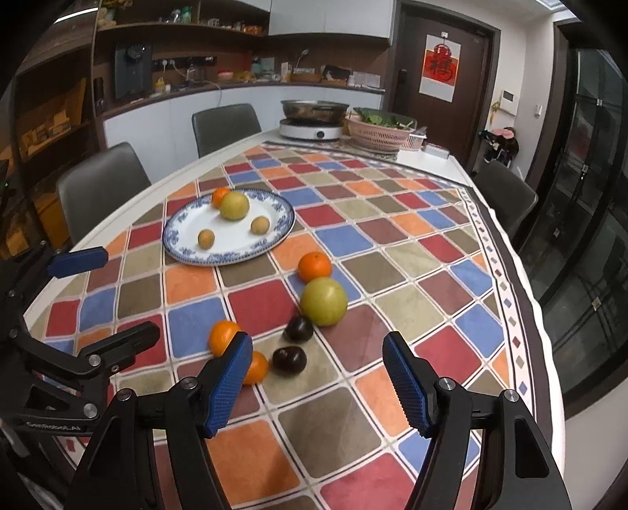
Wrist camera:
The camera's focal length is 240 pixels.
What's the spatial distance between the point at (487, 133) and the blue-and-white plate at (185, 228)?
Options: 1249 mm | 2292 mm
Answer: 2292 mm
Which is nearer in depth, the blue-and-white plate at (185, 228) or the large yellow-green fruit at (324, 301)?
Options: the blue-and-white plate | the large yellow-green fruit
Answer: the large yellow-green fruit
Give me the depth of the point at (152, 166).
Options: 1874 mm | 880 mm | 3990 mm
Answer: 880 mm
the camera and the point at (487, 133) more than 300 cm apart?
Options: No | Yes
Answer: No
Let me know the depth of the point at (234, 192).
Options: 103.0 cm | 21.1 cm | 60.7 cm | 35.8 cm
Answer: 35.8 cm
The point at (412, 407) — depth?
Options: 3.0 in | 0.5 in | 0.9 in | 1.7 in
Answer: 3.0 in
